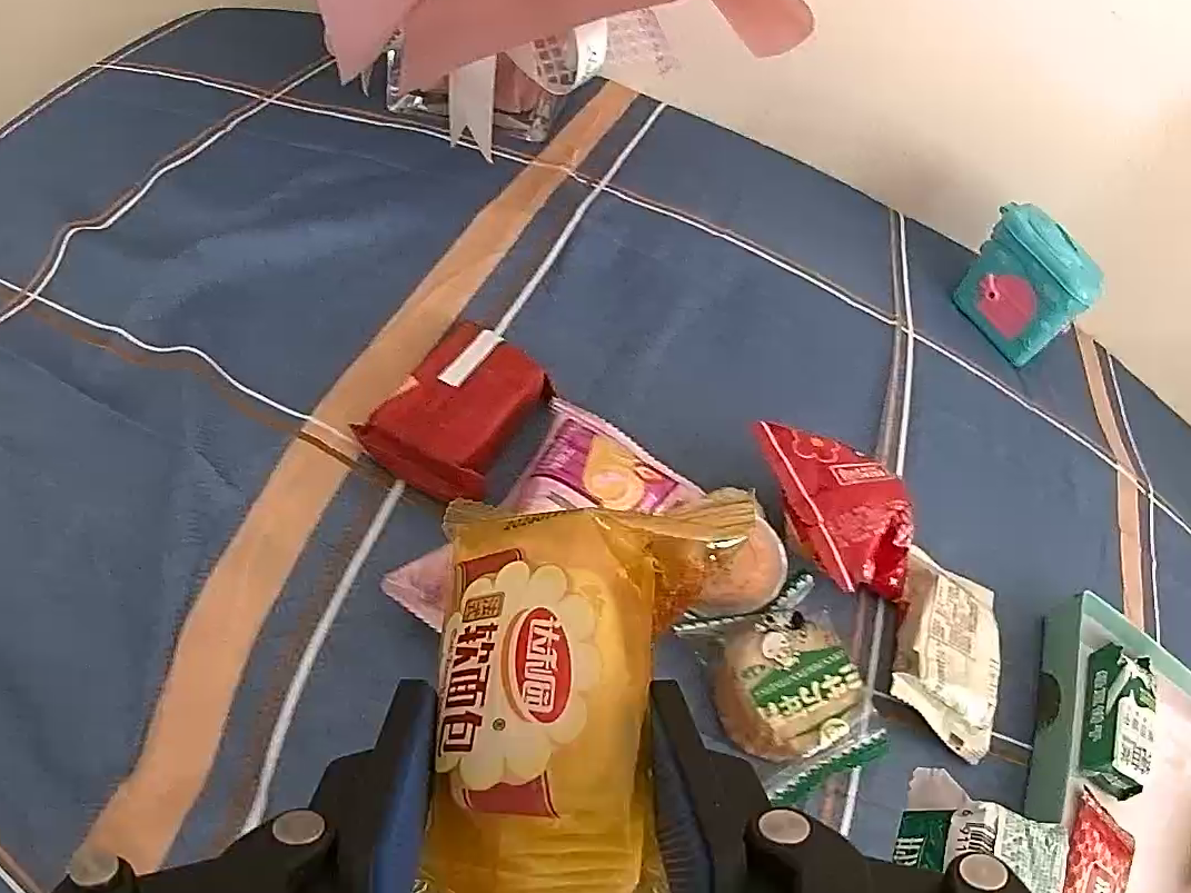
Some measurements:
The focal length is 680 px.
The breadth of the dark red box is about 2 inches.
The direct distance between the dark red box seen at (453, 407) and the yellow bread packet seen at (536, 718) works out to 6 inches.
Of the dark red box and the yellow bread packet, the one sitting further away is the dark red box.
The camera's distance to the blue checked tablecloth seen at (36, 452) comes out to 9 inches.
